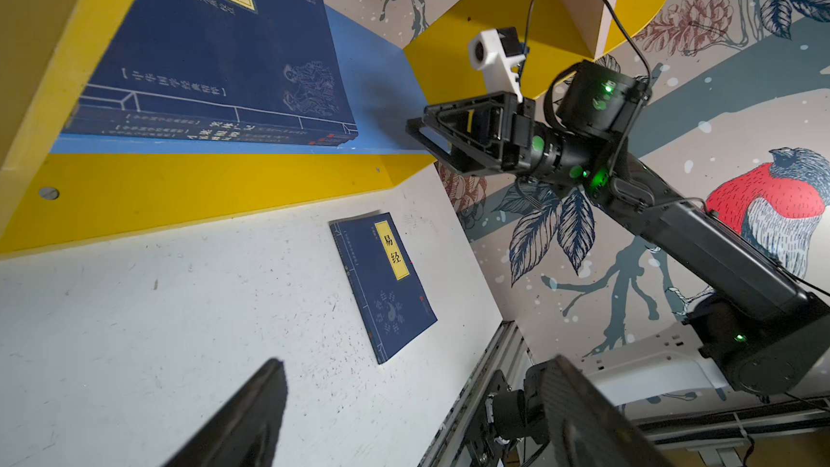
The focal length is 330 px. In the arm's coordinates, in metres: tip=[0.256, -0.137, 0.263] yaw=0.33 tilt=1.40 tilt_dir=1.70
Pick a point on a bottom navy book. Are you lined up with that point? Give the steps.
Bottom navy book: at (395, 310)
Where the gripper would land, going straight down: below the image
Error right in the image ≈ 0.244 m
Error up in the image ≈ 0.207 m
Image right, in the arm's axes = (cos(yaw), sin(yaw)) = (cos(0.33), sin(0.33)) = (0.946, 0.324)
Image up, in the arm's axes = (-sin(yaw), cos(yaw)) = (-0.324, 0.946)
Move = error right × image right + error up × image up = 0.244 × (0.946, 0.324) + 0.207 × (-0.324, 0.946) = (0.164, 0.275) m
Target = tip + move = (0.256, -0.137) + (0.164, 0.275) = (0.420, 0.138) m
Length of the move = √(0.164² + 0.275²) = 0.320 m
Lined up (within 0.02 m)? 0.320 ≥ 0.02, so no
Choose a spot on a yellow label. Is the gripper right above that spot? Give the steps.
Yellow label: at (395, 258)
Where the gripper would land, going straight down: below the image
Error right in the image ≈ 0.235 m
Error up in the image ≈ 0.286 m
Image right, in the arm's axes = (cos(yaw), sin(yaw)) = (cos(0.33), sin(0.33)) = (0.946, 0.324)
Image up, in the arm's axes = (-sin(yaw), cos(yaw)) = (-0.324, 0.946)
Move = error right × image right + error up × image up = 0.235 × (0.946, 0.324) + 0.286 × (-0.324, 0.946) = (0.130, 0.347) m
Target = tip + move = (0.256, -0.137) + (0.130, 0.347) = (0.386, 0.210) m
Length of the move = √(0.130² + 0.347²) = 0.371 m
Lined up (within 0.02 m)? 0.371 ≥ 0.02, so no
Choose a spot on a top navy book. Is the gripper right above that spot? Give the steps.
Top navy book: at (219, 65)
Where the gripper would land, going straight down: below the image
Error right in the image ≈ -0.091 m
Error up in the image ≈ 0.157 m
Image right, in the arm's axes = (cos(yaw), sin(yaw)) = (cos(0.33), sin(0.33)) = (0.946, 0.324)
Image up, in the arm's axes = (-sin(yaw), cos(yaw)) = (-0.324, 0.946)
Move = error right × image right + error up × image up = -0.091 × (0.946, 0.324) + 0.157 × (-0.324, 0.946) = (-0.137, 0.119) m
Target = tip + move = (0.256, -0.137) + (-0.137, 0.119) = (0.119, -0.018) m
Length of the move = √((-0.137)² + 0.119²) = 0.181 m
Lined up (within 0.02 m)? 0.181 ≥ 0.02, so no
